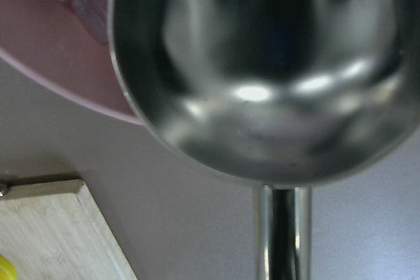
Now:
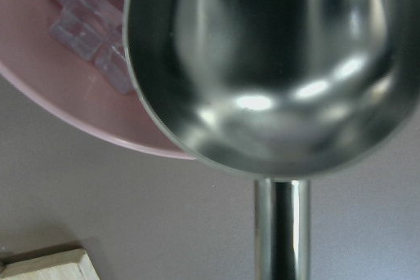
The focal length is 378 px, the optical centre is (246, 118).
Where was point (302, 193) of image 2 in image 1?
moved
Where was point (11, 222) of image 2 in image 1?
[12, 149]
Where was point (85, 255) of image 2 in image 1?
[84, 186]
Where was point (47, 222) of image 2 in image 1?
[47, 152]
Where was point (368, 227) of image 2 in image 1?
[364, 187]
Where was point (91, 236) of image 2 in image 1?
[89, 169]
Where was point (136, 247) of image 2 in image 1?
[133, 183]
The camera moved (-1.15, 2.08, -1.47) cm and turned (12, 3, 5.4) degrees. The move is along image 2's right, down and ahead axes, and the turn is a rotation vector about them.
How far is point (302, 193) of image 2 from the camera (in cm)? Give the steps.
Match in image 1: it moved, so can't triangulate
Depth ~ 10.8 cm
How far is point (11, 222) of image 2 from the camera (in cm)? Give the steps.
Match in image 1: (12, 149)
Lens distortion: small
Without the rotation = (12, 149) rotated by (-12, -3, -5.4) degrees = (-20, 259)
Shift in y = 259 - 222 = 37 px
Pixels from centre = 259 - 118 = 141 px
Depth = (focal length * move down - pixels from centre * move ahead) / shift = (378 * 2.08 - 141 * (-1.47)) / 37 = (786.24 - (-207.27)) / 37 = 993.51 / 37 = 26.9 cm
